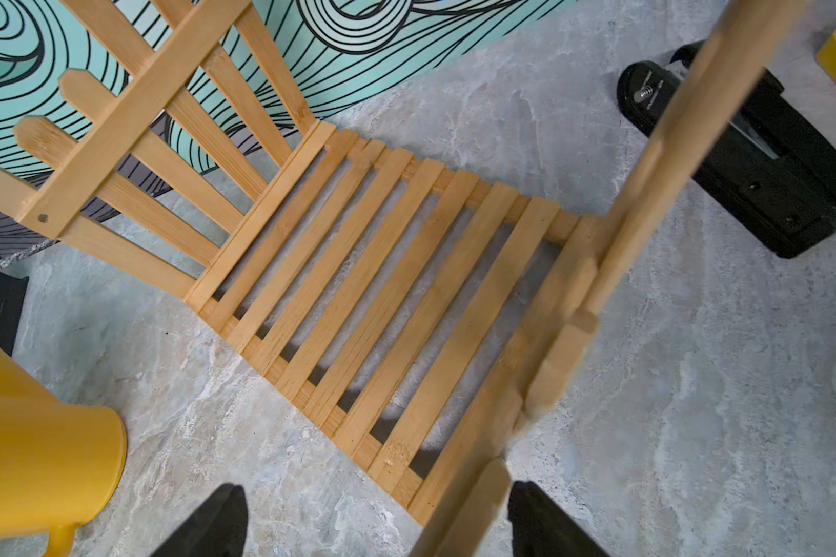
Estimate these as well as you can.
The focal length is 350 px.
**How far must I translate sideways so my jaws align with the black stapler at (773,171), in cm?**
23.1 cm to the right

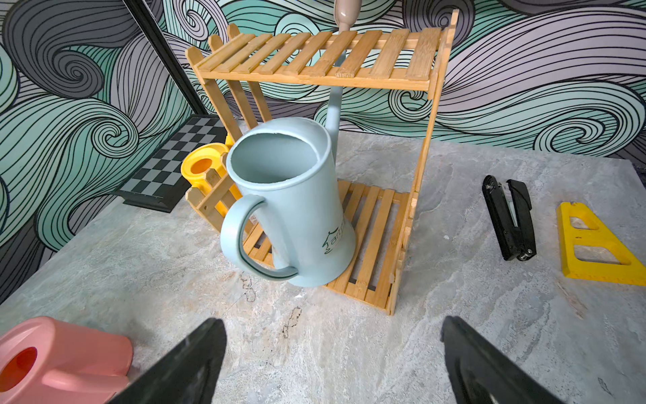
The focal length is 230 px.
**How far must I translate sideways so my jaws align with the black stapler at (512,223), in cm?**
29.7 cm to the right

